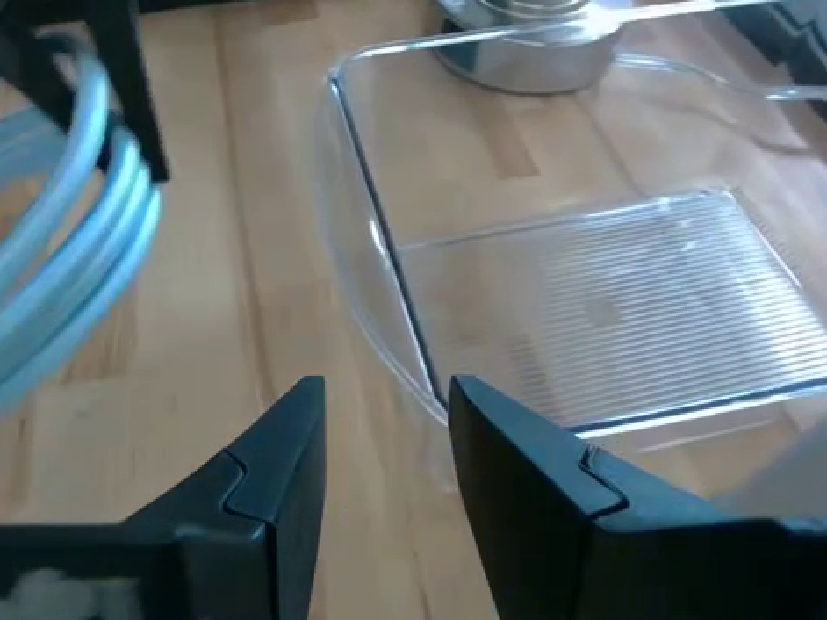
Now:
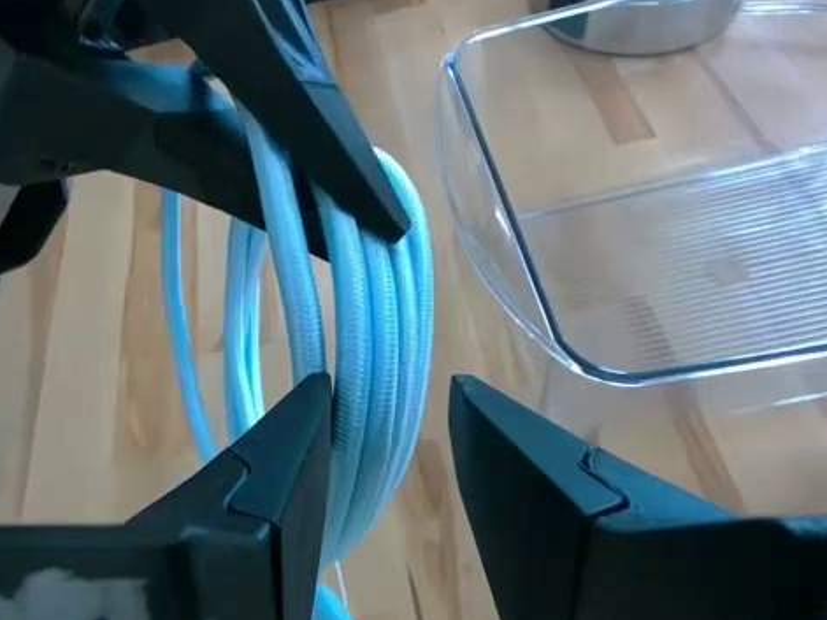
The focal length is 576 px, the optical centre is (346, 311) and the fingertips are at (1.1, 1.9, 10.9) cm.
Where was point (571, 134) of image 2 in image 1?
[457, 166]
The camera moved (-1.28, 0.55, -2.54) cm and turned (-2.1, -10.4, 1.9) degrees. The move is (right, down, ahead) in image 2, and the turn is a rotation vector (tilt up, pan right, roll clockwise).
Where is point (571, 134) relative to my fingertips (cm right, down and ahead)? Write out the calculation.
In image 1: (457, 166)
Lens distortion: small
Without the rotation = (457, 166) rotated by (2.1, 10.4, -1.9) degrees = (567, 129)
Disparity in y = 129 - 134 = -5 px, too small to triangulate
Depth by eye ~ 32.2 cm
Right of the camera ~ 12.7 cm
Down from the camera ~ -10.0 cm
Offset = (right, down, depth) - fingertips = (12.7, -10.0, 32.2) - (1.1, 1.9, 10.9) = (11.6, -11.9, 21.3) cm
Between the fingers? no
